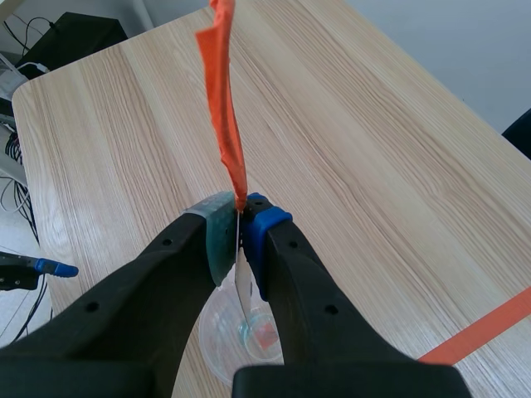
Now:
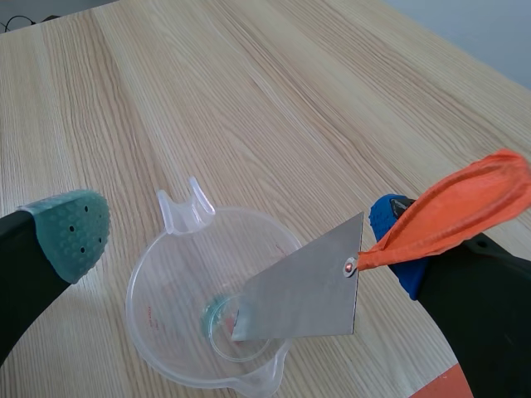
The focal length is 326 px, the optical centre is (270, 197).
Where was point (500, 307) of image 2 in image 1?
on the gripper
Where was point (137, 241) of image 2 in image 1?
hidden
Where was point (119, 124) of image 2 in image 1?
[160, 168]
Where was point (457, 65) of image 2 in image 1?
[441, 107]
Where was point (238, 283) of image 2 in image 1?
[262, 304]
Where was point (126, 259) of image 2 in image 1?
hidden
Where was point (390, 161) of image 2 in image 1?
[377, 203]
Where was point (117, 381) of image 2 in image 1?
[185, 373]
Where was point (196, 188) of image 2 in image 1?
hidden
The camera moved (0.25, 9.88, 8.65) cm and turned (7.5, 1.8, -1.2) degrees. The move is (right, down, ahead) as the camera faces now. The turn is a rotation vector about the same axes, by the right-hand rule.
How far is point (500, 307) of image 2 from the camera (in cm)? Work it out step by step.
In image 1: it moves with the camera, so can't triangulate
Depth ~ 6.8 cm
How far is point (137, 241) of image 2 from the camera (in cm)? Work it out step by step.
In image 1: hidden, so can't triangulate
Depth ~ 28.4 cm
